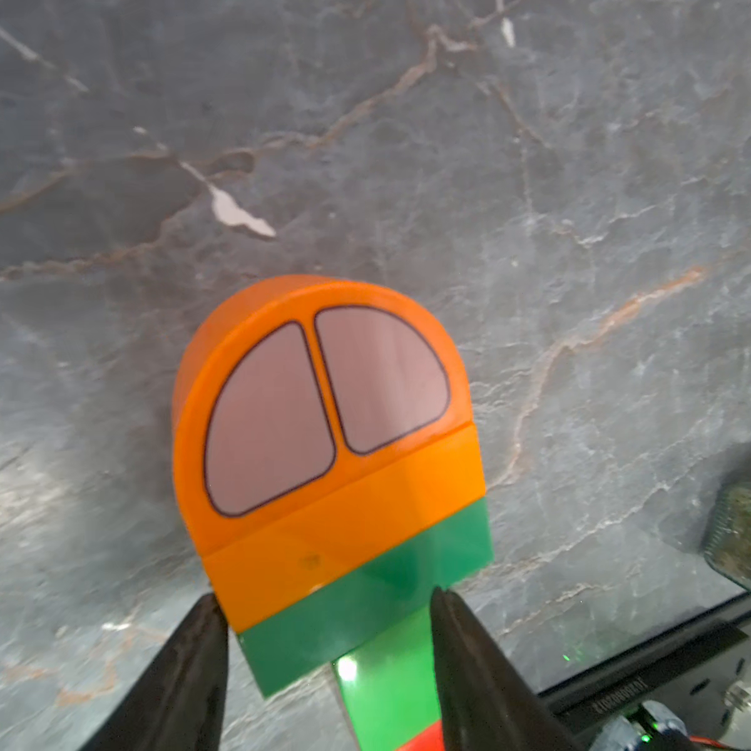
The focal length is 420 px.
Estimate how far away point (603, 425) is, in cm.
16.1
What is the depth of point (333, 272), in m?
0.109
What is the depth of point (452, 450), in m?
0.092
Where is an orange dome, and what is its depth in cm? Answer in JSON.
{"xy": [323, 402], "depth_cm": 7.9}
